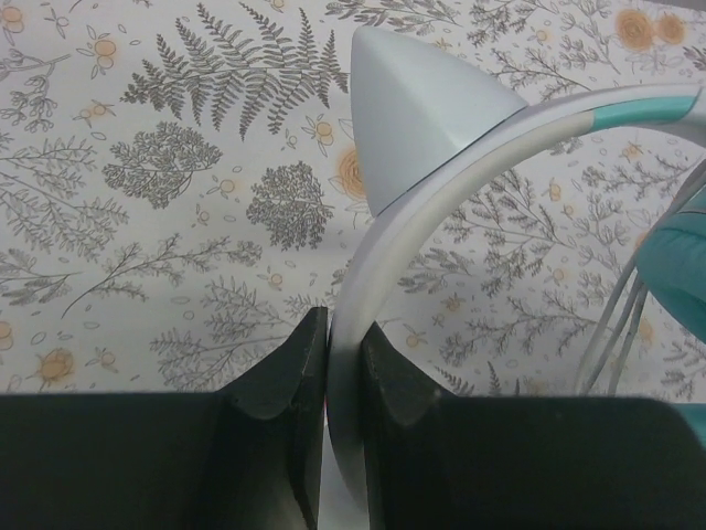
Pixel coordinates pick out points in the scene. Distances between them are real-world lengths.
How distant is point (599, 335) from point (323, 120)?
277 mm

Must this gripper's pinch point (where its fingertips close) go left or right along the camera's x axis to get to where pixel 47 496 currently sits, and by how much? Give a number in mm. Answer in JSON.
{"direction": "left", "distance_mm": 19}

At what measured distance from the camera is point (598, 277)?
354 mm

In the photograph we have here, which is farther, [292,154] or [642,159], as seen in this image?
[642,159]

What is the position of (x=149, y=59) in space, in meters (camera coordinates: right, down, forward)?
(-0.133, -0.144, 0.293)

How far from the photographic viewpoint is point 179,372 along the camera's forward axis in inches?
11.05

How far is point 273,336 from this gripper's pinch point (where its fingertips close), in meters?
0.16

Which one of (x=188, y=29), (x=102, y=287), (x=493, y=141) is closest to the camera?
(x=493, y=141)

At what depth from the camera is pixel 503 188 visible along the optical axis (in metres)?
0.34

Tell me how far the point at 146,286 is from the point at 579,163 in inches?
13.76

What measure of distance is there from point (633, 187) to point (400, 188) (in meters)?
0.35

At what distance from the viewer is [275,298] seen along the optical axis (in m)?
0.30

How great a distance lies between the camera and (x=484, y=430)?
0.03m

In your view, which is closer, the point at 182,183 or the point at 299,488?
the point at 299,488

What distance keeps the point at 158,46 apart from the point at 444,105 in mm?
271

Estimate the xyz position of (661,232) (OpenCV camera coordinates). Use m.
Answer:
(0.099, -0.011, 0.134)

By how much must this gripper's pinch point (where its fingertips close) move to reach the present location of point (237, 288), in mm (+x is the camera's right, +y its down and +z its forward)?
(-71, -5, 143)

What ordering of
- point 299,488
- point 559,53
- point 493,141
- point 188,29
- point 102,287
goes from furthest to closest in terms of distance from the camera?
1. point 559,53
2. point 188,29
3. point 102,287
4. point 493,141
5. point 299,488

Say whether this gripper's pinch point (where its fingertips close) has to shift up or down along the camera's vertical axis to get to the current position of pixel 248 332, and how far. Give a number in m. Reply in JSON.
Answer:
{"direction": "down", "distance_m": 0.025}

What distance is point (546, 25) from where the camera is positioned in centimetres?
36.4

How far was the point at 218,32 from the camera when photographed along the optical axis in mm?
305

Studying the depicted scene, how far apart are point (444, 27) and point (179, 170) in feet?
0.77

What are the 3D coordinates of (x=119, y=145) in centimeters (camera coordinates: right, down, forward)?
(-14.9, -8.2, 28.4)

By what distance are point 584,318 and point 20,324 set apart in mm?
403

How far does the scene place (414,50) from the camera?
0.11 m

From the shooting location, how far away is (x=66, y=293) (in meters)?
0.27

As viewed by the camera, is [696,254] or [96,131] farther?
[96,131]
